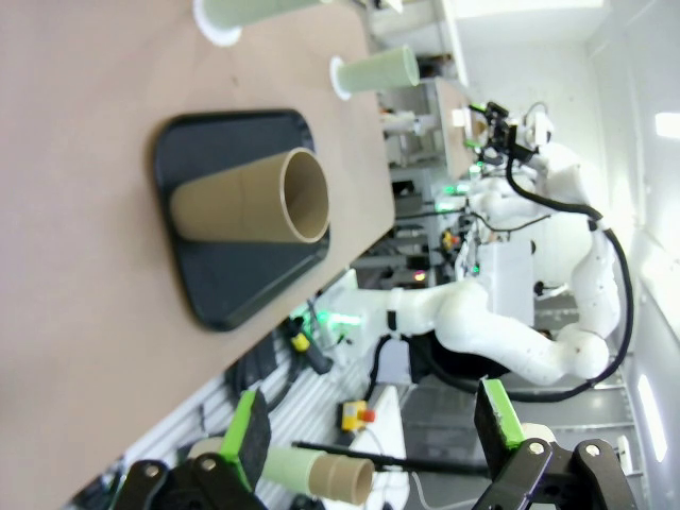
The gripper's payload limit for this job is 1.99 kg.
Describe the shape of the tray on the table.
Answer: Rectangular with rounded corners.
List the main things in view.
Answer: A tan cup on a black tray, pale green cups, a brown table, white robot arms and a gripper with green-edged fingers are in view.
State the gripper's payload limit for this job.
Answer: 1.99 kg
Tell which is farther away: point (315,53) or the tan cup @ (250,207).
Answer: point (315,53)
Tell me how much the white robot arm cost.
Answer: Can't tell from the photo.
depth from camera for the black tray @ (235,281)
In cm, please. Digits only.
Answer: 48.5
